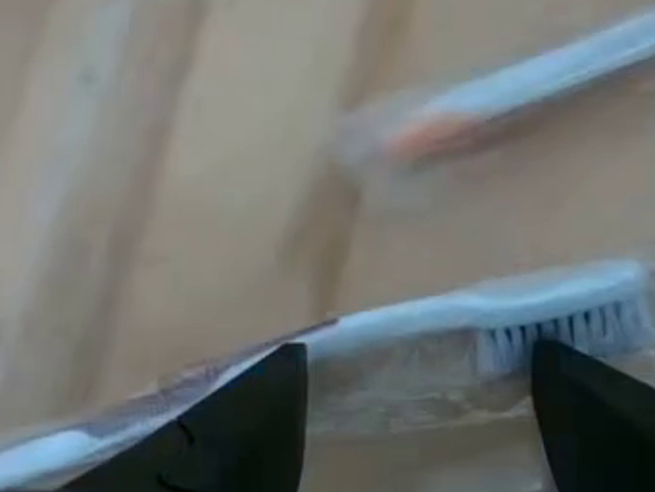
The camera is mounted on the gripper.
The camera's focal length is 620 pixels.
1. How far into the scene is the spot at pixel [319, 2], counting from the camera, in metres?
Roughly 0.130 m.
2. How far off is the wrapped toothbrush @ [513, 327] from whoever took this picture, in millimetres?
Approximately 100 mm.
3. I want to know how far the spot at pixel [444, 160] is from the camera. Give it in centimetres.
It's roughly 11.4 cm from the lens.
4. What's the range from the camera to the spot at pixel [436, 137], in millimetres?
The depth is 115 mm.
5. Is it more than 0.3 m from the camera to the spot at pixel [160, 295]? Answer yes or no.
no
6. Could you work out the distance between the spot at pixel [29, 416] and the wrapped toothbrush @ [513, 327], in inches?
It's about 3.9 in.
